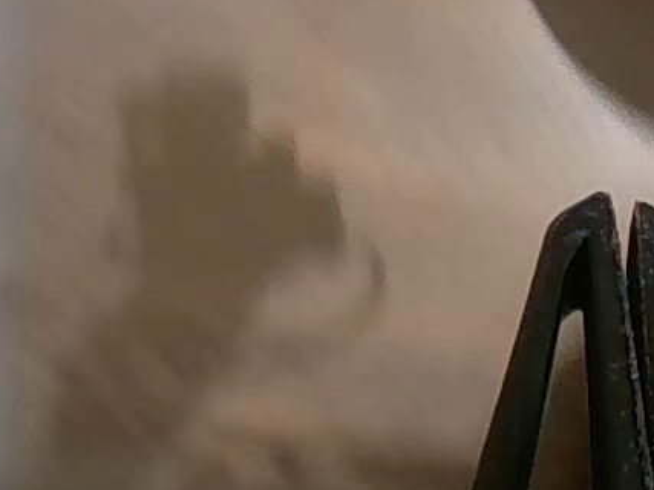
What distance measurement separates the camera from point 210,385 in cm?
84.7

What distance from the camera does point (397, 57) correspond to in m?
0.764

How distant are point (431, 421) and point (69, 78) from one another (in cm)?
38.7

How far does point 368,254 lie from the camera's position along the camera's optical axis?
31.48 inches

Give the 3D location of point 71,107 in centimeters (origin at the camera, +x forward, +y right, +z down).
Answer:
(82.2, -18.9, -10.5)

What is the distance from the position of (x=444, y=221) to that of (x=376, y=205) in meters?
0.055

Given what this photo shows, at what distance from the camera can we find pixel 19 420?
0.884 metres

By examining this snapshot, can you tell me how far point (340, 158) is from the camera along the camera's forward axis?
2.584 feet

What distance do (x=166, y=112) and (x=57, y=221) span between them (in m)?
0.126

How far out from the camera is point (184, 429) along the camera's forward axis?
86.0cm

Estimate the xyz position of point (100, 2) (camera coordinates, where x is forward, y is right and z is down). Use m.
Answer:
(0.799, -0.163, -0.182)

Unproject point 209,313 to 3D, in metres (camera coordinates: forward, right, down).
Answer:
(0.834, -0.089, 0.054)

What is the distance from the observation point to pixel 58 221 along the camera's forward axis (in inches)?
33.20

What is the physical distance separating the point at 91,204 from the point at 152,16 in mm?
155

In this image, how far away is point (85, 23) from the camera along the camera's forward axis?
80.5 centimetres

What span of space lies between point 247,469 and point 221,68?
1.076ft

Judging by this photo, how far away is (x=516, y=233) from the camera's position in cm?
77.4

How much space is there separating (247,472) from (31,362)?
7.66 inches
